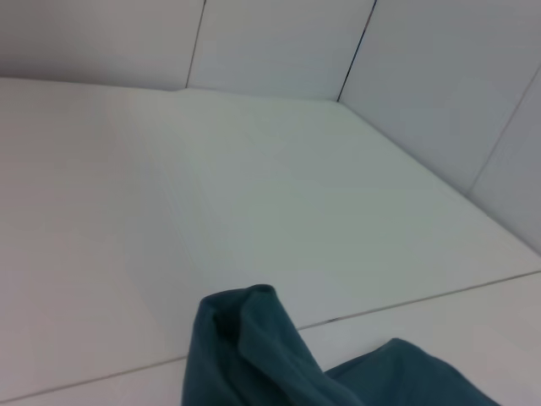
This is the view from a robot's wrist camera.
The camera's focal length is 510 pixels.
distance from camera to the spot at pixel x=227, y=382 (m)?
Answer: 0.427 m
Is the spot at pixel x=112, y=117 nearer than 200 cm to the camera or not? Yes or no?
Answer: yes
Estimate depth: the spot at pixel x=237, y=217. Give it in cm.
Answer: 66.7 cm
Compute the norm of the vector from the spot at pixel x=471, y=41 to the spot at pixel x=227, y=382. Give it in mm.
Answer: 778 mm
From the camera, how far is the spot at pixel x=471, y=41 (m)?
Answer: 0.929 m
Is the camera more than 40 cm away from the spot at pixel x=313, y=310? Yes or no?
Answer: yes
